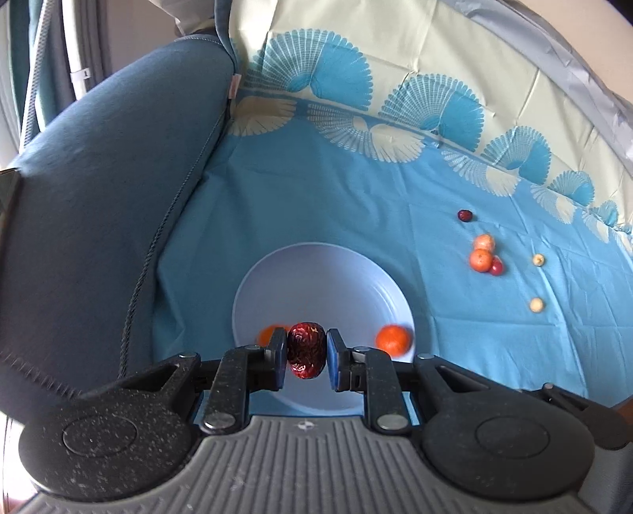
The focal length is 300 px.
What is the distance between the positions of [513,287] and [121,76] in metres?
0.693

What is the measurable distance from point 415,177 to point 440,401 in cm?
53.1

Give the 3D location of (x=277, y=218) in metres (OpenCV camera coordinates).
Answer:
(-0.042, -0.061, 0.397)

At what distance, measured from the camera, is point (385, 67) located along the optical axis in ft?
1.619

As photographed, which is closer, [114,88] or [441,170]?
[114,88]

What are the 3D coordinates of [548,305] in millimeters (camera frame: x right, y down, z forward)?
(440, 77, 403)

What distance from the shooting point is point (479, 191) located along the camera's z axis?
0.549 m

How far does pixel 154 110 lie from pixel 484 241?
51.4 centimetres

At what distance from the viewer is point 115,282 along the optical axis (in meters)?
0.215

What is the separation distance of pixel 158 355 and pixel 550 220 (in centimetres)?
86.0

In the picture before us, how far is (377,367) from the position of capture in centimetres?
8.9

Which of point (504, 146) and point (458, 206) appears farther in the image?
point (504, 146)

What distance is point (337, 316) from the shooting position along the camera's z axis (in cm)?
32.1

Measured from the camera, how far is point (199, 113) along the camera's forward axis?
377 mm

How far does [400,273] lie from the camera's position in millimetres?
386

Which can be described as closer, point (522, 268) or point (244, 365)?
point (244, 365)

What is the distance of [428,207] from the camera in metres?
0.482
